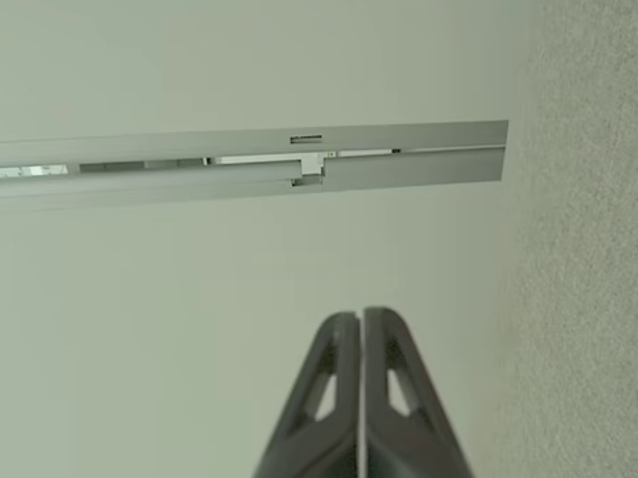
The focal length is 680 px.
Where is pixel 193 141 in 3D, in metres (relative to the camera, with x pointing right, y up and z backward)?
(-0.139, 0.108, -0.771)

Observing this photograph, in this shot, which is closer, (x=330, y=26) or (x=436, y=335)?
(x=330, y=26)

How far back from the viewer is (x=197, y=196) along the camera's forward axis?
2.602 feet

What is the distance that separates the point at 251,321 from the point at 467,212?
0.310m

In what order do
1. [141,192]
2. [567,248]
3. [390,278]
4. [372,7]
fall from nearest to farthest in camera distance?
[567,248]
[372,7]
[141,192]
[390,278]

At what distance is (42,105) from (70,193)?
9.8 centimetres

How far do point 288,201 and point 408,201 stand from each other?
14.2 centimetres

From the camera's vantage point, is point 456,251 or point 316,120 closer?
point 316,120

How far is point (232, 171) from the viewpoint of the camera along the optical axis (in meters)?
0.786

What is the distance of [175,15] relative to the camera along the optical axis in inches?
27.82

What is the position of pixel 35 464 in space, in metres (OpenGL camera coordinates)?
(-0.414, -0.331, -0.988)

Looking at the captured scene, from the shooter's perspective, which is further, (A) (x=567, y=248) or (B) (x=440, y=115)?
(B) (x=440, y=115)

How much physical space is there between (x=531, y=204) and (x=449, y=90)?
407 millimetres

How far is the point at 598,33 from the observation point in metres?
0.279

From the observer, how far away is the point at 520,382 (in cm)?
38.6

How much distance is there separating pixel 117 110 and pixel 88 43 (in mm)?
75

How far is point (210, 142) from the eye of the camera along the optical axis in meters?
0.773

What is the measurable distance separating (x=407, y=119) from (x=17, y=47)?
1.367 feet

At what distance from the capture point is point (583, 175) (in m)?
0.292

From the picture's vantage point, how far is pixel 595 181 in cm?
28.0

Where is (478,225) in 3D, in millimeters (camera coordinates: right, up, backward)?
(194, 16, -826)

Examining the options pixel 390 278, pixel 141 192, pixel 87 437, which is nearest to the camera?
pixel 141 192

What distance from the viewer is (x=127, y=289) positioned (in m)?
0.855
